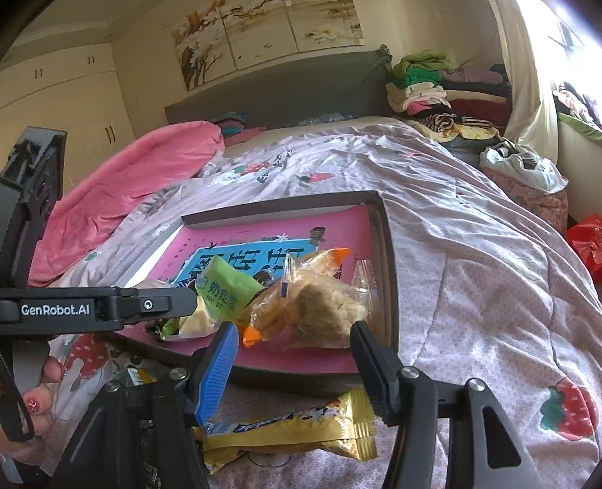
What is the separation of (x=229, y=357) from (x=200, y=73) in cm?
269.7

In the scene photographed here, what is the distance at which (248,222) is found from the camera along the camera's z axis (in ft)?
1.095

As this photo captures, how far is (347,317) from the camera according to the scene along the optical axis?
0.126 m

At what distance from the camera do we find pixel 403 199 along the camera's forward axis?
1.017 feet

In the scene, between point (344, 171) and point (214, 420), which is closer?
point (214, 420)

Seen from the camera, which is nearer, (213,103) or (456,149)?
(456,149)

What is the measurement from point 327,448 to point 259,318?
0.274ft

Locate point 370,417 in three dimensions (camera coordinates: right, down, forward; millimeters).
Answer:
(35, 83, 91)

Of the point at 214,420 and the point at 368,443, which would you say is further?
the point at 214,420

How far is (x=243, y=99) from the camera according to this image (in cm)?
185.2

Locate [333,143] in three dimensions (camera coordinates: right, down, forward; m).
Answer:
(0.097, -0.304, 0.674)

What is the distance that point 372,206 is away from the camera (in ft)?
0.888

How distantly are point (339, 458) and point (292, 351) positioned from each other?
0.078 meters

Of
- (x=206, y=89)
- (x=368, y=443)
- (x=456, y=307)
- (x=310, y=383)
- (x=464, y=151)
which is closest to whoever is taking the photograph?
(x=368, y=443)

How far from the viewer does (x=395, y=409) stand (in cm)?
5.7

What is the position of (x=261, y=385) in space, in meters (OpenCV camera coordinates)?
(-0.025, 0.088, 0.130)

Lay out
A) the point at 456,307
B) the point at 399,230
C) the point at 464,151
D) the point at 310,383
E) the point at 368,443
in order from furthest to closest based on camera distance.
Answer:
the point at 464,151, the point at 399,230, the point at 456,307, the point at 310,383, the point at 368,443

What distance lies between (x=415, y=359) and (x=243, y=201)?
1.275 feet

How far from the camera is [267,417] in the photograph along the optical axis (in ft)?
0.391

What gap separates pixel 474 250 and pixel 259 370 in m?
0.197

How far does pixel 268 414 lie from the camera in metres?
0.121

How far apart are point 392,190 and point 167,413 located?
0.383 meters

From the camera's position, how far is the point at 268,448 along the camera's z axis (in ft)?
0.274
